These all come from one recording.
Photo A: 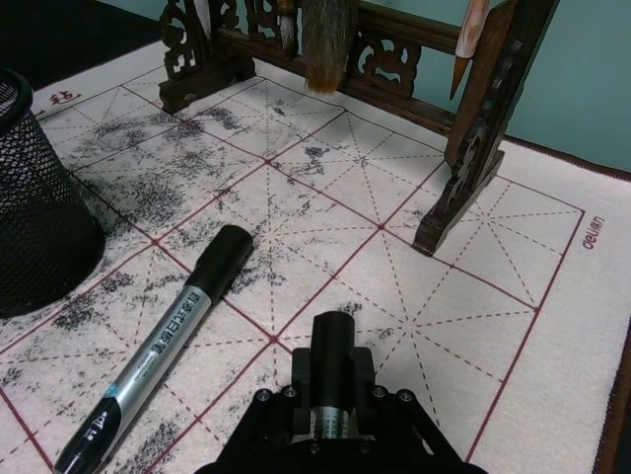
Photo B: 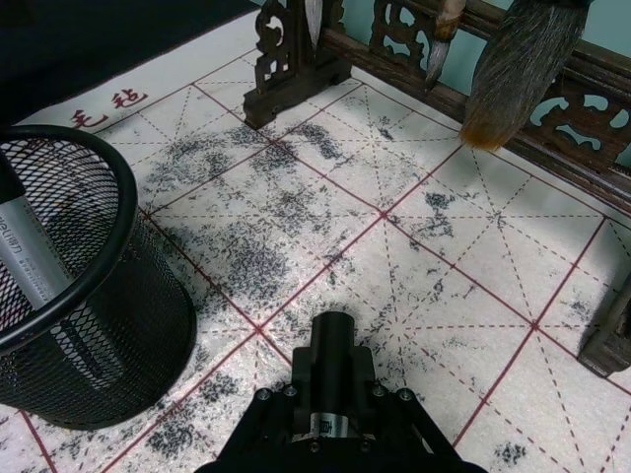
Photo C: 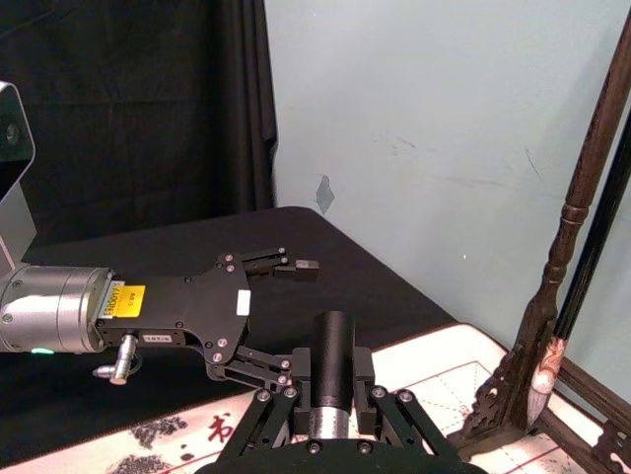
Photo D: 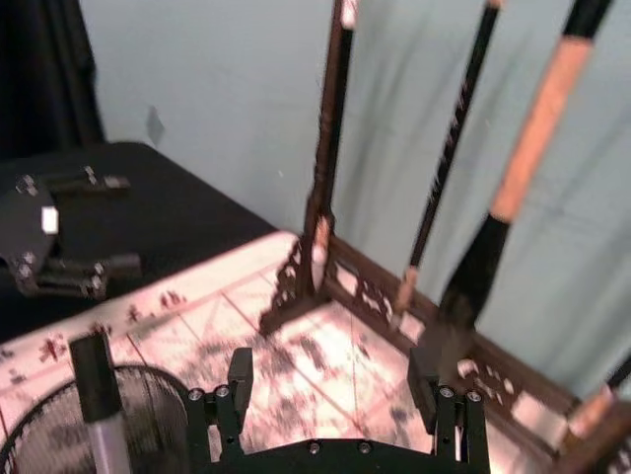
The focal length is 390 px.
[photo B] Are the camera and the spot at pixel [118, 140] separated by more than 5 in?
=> Yep.
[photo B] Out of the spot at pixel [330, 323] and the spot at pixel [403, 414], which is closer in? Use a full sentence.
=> In the depth comparison of the spot at pixel [330, 323] and the spot at pixel [403, 414], the closer one is the spot at pixel [403, 414].
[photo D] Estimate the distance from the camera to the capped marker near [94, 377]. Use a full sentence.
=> The capped marker near [94, 377] lies at roughly 7.9 in from the camera.
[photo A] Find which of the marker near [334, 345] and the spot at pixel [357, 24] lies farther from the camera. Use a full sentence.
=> Of the two, the marker near [334, 345] and the spot at pixel [357, 24], the farther is the spot at pixel [357, 24].
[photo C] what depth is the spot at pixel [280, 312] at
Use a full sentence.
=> Measured from the camera, the spot at pixel [280, 312] is 18.1 in away.
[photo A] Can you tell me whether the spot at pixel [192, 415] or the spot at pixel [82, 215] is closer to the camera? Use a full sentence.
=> Between the spot at pixel [192, 415] and the spot at pixel [82, 215], the one that comes first in depth is the spot at pixel [192, 415].
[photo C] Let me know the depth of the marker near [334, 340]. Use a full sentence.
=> The picture puts the marker near [334, 340] at a depth of 6.4 in.
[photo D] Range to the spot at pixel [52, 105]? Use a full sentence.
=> The camera is separated from the spot at pixel [52, 105] by 29.4 in.
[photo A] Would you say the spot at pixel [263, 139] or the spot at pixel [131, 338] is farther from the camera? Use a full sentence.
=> Between the spot at pixel [263, 139] and the spot at pixel [131, 338], the one lying at greater depth is the spot at pixel [263, 139].
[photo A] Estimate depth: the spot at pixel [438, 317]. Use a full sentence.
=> The z-distance from the camera to the spot at pixel [438, 317] is 8.0 in.
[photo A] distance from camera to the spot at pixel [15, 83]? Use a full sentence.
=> The spot at pixel [15, 83] sits 7.1 in from the camera.
